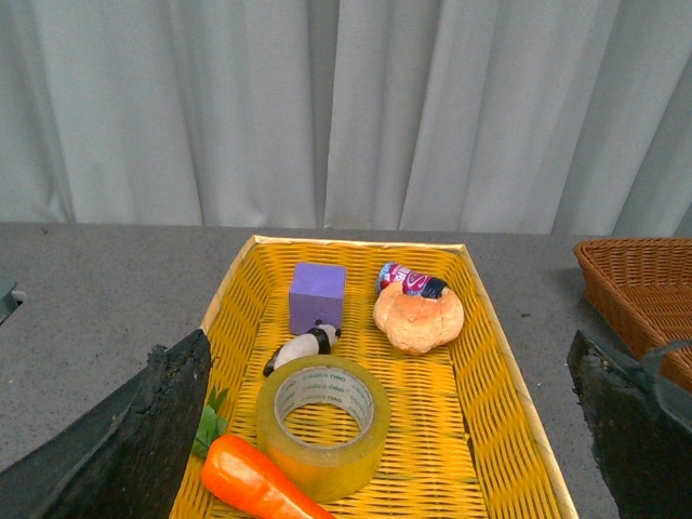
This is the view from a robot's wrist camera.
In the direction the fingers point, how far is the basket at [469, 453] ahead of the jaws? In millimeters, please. roughly 167 millimeters
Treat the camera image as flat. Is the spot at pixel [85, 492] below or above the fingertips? below
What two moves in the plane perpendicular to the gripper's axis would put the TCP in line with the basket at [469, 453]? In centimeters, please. 10.0 centimeters right, then 26.7 centimeters down
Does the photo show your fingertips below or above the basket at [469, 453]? above
